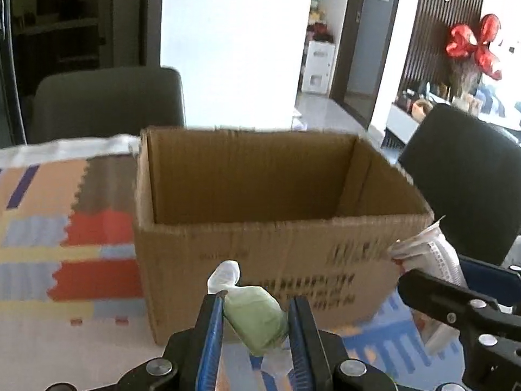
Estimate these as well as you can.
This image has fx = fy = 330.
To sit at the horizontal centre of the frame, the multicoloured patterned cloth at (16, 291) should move right.
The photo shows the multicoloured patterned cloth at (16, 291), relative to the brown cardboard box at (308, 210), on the left.
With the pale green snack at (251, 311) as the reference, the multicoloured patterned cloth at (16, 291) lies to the left in the picture.
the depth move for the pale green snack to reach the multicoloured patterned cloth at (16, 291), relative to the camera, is farther
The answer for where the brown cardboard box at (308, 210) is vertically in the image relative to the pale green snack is up.
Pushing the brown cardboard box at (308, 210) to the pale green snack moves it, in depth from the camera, closer
